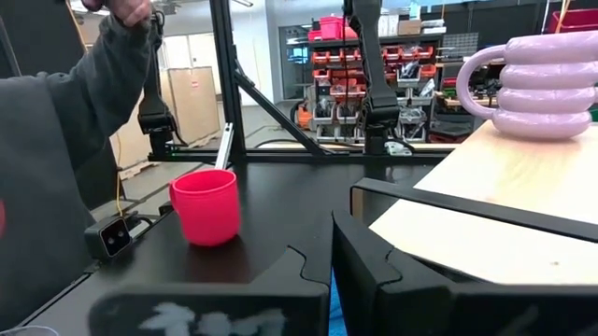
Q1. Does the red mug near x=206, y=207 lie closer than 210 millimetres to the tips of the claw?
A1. no

